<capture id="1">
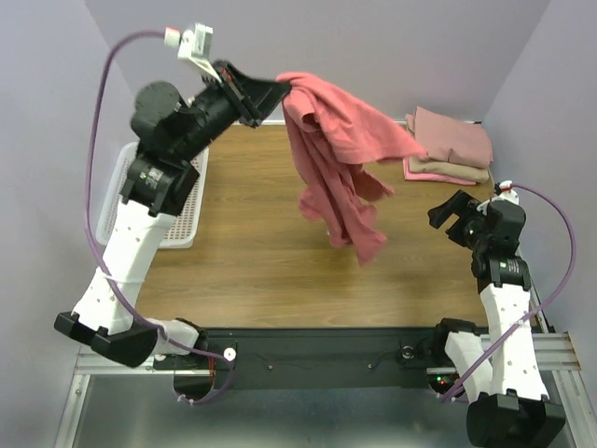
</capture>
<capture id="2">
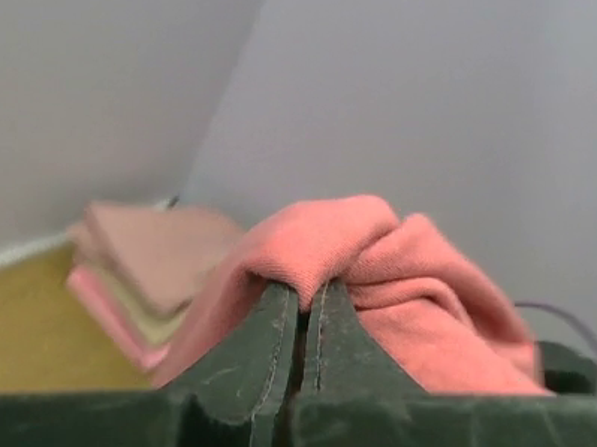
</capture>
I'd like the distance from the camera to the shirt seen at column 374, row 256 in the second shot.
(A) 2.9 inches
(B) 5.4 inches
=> (B) 5.4 inches
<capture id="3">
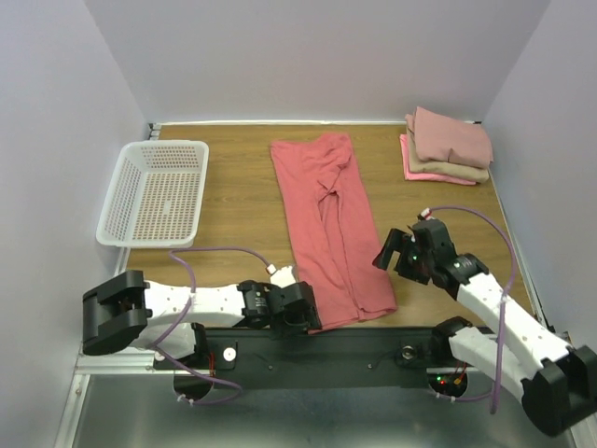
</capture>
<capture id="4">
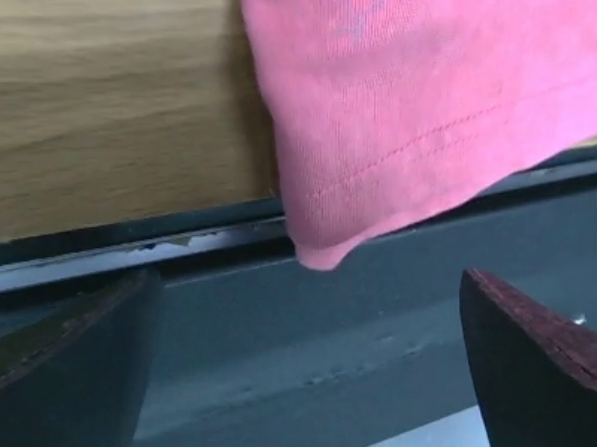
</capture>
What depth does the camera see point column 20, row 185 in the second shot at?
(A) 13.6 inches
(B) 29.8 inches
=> (B) 29.8 inches
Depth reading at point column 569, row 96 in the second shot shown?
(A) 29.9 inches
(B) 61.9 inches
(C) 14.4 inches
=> (A) 29.9 inches
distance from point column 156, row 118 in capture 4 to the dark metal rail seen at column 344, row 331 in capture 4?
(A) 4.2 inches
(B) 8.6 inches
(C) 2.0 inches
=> (A) 4.2 inches
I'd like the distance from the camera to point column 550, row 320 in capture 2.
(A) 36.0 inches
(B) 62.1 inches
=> (A) 36.0 inches
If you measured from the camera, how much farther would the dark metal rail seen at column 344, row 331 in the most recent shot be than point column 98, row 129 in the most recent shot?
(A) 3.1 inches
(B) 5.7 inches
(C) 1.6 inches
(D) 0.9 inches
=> (A) 3.1 inches
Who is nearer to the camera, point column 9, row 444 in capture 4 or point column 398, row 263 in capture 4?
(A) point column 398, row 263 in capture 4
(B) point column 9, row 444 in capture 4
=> (B) point column 9, row 444 in capture 4
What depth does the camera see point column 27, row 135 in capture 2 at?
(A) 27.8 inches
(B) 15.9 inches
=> (A) 27.8 inches
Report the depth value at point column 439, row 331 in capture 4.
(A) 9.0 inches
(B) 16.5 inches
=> (A) 9.0 inches
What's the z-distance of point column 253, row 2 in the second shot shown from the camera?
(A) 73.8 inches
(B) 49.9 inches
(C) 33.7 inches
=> (C) 33.7 inches
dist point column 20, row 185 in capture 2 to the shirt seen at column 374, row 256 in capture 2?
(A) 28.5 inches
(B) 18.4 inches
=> (A) 28.5 inches
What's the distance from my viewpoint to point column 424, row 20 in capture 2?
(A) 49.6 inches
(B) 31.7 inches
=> (B) 31.7 inches
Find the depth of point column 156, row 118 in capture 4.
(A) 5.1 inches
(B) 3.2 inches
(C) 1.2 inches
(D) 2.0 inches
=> (A) 5.1 inches
